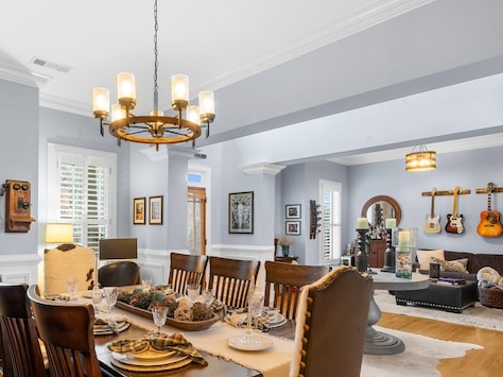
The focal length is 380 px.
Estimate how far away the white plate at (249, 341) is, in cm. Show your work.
Edge pixels: (226, 342), (272, 342)
Physical span ≈ 19.2 cm
Span in the image = 272 − 226 = 46 px
Depth = focal length × physical span / span in the image = 380 × 19.2 / 46 = 158.6 cm
